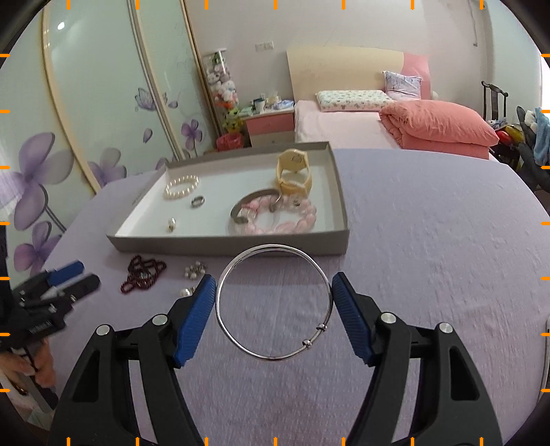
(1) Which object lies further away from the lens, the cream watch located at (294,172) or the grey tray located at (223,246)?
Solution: the cream watch
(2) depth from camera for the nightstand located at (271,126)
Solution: 1795 mm
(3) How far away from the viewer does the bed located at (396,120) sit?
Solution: 1045 mm
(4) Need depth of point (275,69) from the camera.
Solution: 1694 mm
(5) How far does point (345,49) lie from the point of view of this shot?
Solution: 1418 mm
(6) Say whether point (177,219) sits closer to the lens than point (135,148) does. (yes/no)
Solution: yes
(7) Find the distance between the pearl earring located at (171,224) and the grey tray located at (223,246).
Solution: 116 mm
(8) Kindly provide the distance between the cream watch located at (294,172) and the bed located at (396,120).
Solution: 1156 mm
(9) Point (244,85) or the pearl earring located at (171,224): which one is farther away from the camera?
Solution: point (244,85)
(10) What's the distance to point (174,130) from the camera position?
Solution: 1375 mm
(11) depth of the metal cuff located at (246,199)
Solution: 284 mm
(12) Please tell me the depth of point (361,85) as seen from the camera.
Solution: 1628 mm
